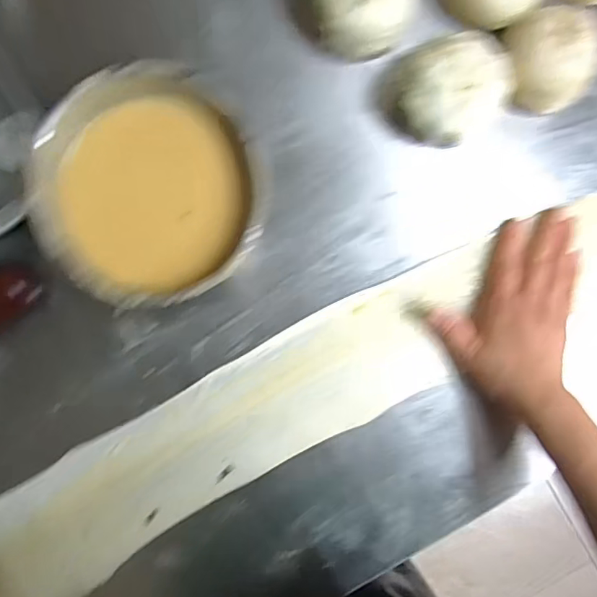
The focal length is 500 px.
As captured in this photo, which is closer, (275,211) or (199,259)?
(199,259)

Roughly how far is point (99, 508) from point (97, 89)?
34.2 cm

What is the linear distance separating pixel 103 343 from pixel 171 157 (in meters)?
0.169

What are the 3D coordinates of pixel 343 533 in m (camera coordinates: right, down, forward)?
(0.041, 0.216, 0.433)

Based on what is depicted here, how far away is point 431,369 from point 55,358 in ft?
1.100

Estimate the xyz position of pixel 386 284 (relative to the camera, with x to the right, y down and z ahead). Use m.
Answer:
(0.078, -0.009, 0.456)

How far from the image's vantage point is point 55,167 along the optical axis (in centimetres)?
38.9

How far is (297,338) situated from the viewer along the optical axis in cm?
45.1

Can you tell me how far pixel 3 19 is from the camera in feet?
1.531

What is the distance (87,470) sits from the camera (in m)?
0.431

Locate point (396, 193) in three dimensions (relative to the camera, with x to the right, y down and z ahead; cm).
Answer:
(8.6, -8.8, 46.4)

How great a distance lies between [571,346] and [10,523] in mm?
611

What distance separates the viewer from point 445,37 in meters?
0.434

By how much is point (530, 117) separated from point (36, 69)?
17.06 inches

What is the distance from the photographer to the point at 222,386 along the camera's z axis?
440mm

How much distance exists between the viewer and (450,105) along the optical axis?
432mm

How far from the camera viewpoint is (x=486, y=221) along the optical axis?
460 mm

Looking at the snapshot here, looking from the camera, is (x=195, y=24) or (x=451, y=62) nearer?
(x=451, y=62)

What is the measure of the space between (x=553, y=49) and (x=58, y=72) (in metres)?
0.419

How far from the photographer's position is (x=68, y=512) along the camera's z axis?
427mm
